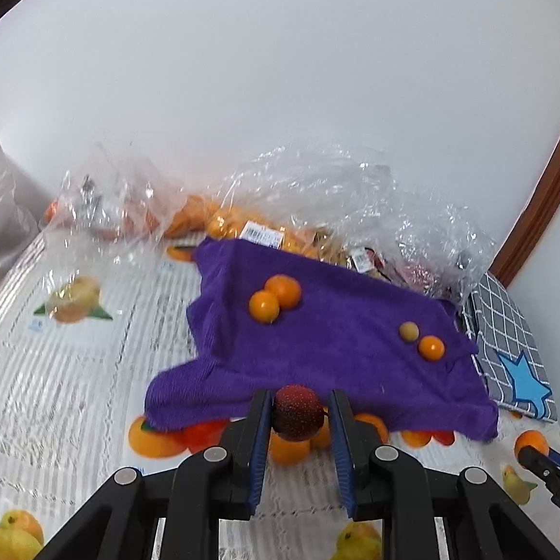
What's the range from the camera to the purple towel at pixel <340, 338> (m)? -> 0.339 m.
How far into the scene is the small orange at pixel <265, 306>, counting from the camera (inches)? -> 11.7 in or so.
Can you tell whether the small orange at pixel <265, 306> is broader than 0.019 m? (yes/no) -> yes
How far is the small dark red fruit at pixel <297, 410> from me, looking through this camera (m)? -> Roughly 0.110 m from the viewpoint.
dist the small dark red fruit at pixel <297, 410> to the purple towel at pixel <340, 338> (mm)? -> roughly 235 mm
